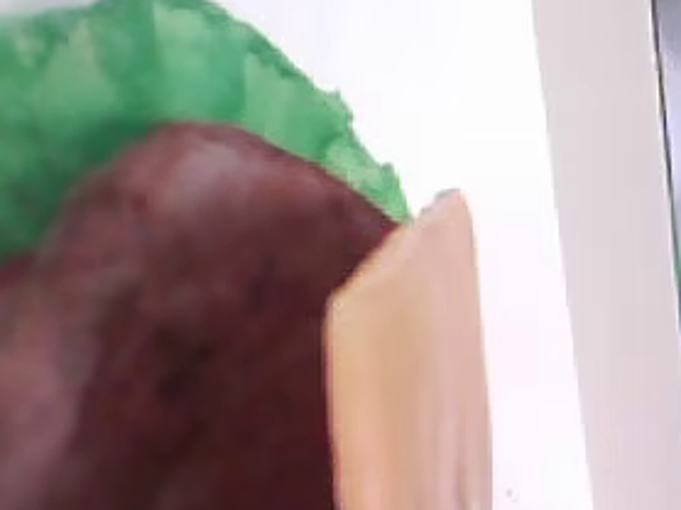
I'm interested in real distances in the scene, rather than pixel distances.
Give an estimate of the distance between point (513, 182) and point (559, 140).
1.6 centimetres
How far away from the viewer does point (199, 128) sit?
A: 14.1 centimetres B: 24.4 centimetres
A
what depth is point (513, 182) at
A: 35.6 centimetres B: 25.2 centimetres C: 50.3 centimetres D: 17.8 centimetres
B
10 centimetres: is point (447, 165) farther than that from the camera?
A: No B: Yes
B
Find the distance between point (138, 23) and point (540, 126).
A: 12.4 centimetres B: 18.1 centimetres
A
